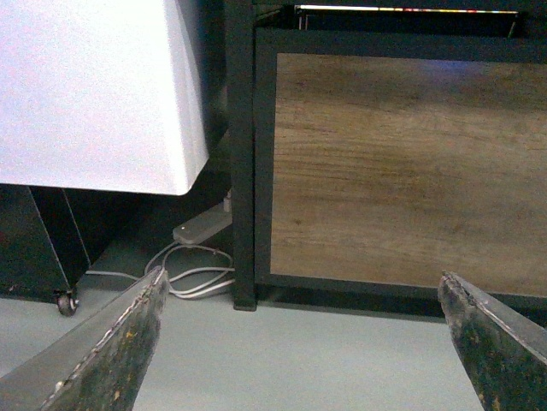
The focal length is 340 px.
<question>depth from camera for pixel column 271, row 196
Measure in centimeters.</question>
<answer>57.0 cm</answer>
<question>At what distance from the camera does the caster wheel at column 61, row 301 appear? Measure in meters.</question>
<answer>0.734 m</answer>
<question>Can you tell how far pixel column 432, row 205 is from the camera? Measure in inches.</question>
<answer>21.3 in</answer>
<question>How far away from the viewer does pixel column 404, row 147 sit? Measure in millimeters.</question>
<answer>494 mm</answer>
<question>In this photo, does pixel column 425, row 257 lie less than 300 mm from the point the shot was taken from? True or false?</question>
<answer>false</answer>
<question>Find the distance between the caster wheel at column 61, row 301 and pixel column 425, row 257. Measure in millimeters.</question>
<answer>749 mm</answer>
